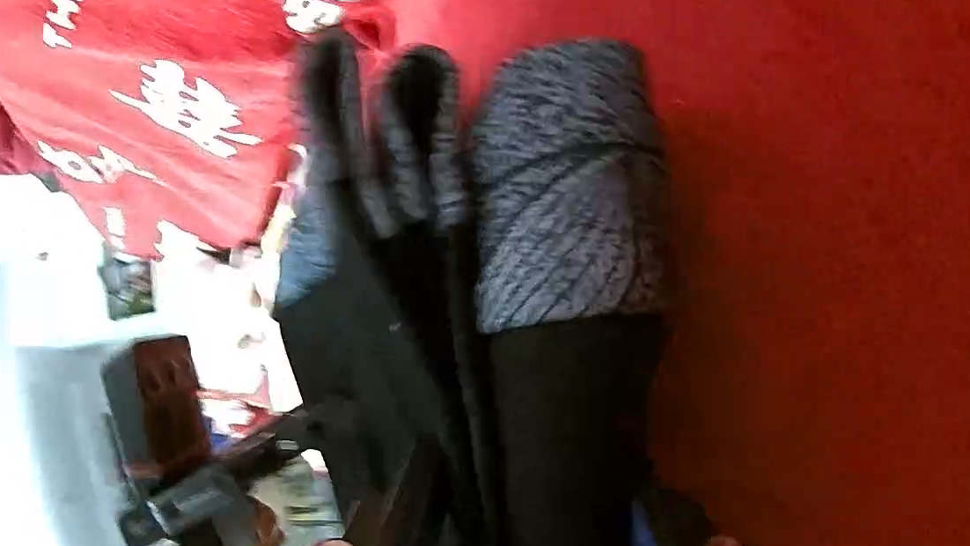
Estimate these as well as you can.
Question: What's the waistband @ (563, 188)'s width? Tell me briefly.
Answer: The true width of the waistband @ (563, 188) is 3.3 cm.

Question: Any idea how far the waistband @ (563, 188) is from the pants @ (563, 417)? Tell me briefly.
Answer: A string stretched from the waistband @ (563, 188) to the pants @ (563, 417) would measure 3.8 cm.

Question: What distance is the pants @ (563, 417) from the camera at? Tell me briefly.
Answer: Looking through the camera, the pants @ (563, 417) is about 8.8 cm away.

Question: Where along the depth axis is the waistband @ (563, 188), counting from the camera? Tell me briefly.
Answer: Along the camera's viewing axis, the waistband @ (563, 188) is 8.7 cm out.

